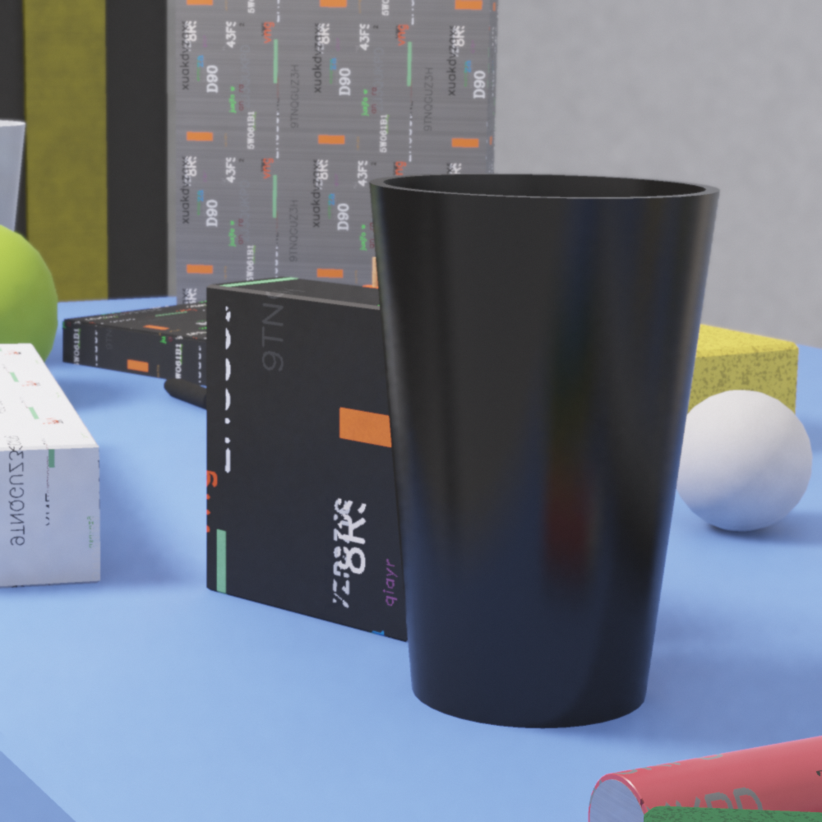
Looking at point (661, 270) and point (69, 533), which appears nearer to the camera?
point (661, 270)

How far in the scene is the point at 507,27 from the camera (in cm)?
360.1

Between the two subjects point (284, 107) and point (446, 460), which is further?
point (284, 107)

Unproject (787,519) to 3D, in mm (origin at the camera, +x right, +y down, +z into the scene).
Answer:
(118, 34, 627)

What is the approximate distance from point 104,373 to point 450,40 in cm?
27.6

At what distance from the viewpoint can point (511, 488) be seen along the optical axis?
41.6 cm

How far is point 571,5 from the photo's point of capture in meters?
3.512

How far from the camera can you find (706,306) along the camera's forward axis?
3427 mm

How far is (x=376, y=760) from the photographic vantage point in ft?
1.344

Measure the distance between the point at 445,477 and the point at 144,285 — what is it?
3781 mm

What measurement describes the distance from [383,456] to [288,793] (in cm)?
11.6

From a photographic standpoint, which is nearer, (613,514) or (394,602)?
(613,514)

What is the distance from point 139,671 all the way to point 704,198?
16.9cm

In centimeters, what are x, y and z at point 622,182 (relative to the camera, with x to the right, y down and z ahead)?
(4.9, -5.3, 46.4)

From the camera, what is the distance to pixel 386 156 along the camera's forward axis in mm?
1039

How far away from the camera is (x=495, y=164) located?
3657 mm

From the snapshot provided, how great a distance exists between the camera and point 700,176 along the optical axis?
340.1 cm
